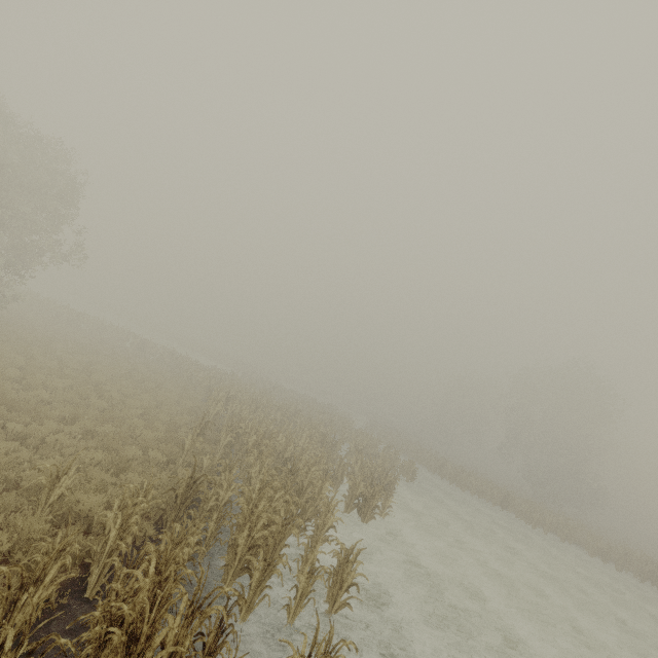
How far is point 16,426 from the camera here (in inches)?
361

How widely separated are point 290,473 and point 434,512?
13304mm

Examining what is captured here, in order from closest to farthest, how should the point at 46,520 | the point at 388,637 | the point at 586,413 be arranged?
the point at 46,520 < the point at 388,637 < the point at 586,413

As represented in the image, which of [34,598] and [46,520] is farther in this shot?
[46,520]

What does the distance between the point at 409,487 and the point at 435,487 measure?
203 inches

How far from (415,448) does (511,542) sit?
16630 mm

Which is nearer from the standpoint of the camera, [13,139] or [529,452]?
[13,139]

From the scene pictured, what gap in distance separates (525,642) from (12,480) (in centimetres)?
1508

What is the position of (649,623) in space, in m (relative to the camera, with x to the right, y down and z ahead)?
(16.03, 14.74, 16.47)

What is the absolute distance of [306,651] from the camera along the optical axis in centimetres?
651

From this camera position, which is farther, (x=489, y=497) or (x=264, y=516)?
(x=489, y=497)

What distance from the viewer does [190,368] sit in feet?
95.5

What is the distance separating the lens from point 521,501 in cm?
3059

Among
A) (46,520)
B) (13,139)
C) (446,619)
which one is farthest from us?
(13,139)

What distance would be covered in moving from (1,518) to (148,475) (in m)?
3.44

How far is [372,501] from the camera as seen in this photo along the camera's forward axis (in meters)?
13.8

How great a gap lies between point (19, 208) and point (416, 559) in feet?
92.4

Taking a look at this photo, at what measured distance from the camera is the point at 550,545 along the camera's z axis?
950 inches

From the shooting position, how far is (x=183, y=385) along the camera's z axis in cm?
2352

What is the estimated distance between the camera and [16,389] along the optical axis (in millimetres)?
12211
